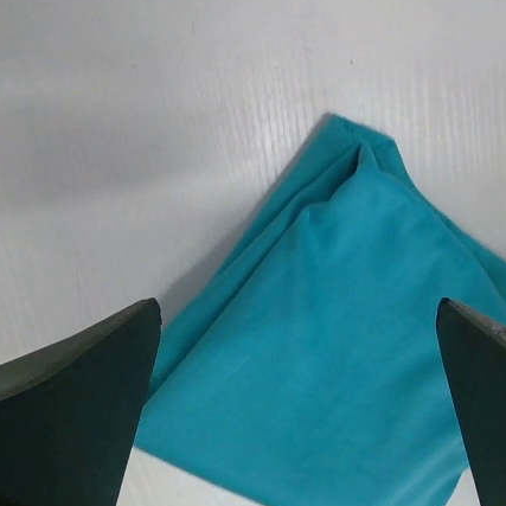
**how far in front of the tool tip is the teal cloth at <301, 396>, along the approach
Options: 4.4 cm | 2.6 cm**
2.6 cm

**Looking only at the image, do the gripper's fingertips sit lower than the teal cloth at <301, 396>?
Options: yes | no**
no

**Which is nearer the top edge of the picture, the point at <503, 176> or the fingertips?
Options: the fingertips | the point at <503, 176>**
the point at <503, 176>

